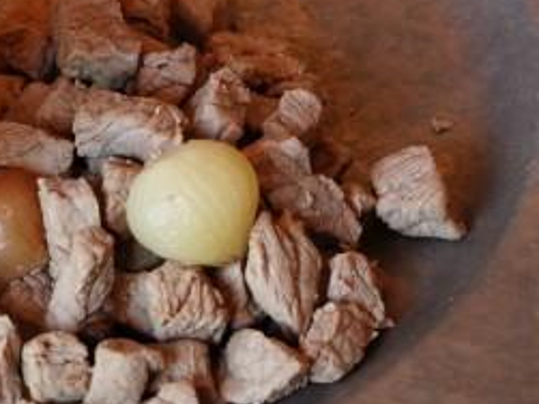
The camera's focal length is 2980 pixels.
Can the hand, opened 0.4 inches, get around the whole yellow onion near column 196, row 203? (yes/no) no
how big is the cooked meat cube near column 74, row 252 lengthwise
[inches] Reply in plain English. Looks like 1.1 inches.
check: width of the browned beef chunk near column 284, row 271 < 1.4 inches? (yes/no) yes
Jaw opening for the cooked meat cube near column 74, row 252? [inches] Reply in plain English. Maybe 0.5 inches.
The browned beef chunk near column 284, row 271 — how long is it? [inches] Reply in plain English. 1.0 inches end to end.
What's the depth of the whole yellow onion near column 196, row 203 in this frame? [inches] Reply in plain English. About 22.7 inches.
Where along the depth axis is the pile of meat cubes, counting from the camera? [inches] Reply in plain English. It's about 22.6 inches away.
